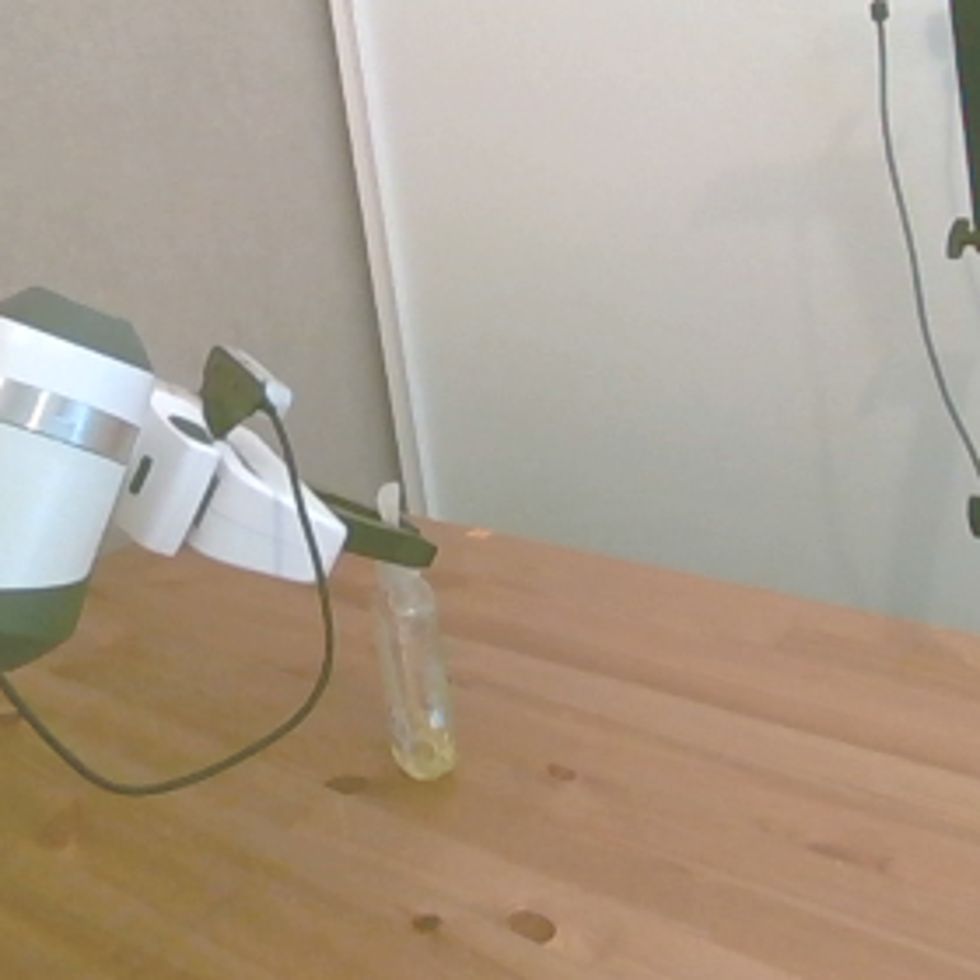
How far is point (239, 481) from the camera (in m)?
0.734
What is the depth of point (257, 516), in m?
0.735
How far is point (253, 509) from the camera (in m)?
0.735
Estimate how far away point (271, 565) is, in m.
0.742
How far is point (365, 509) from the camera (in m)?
0.874
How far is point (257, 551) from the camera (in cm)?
73.8
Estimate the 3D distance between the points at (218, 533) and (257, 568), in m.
0.028
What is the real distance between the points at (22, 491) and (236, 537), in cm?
13.0
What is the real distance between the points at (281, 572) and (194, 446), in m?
0.083
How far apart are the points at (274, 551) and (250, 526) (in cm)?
1.9
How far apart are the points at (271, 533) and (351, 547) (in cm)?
11.0
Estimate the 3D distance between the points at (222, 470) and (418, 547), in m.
0.172
